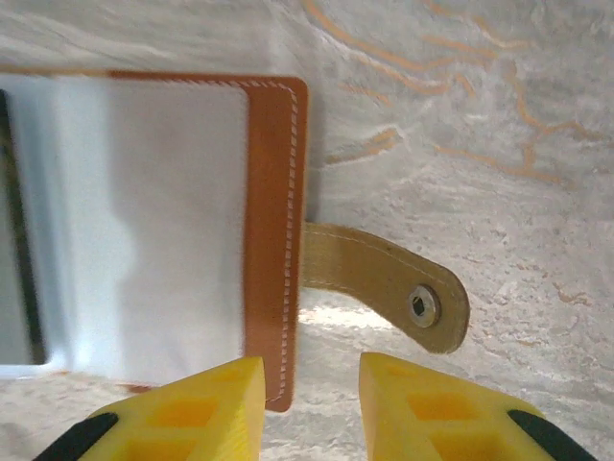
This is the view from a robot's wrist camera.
jaw tips to the card holder seen at (x=289, y=254) forward along the gripper's axis	0.030 meters
Image vertical correction to aim the jaws at the card holder seen at (x=289, y=254)	up
the card holder seen at (x=289, y=254) side-to-side offset from the fingertips	0.007 meters left
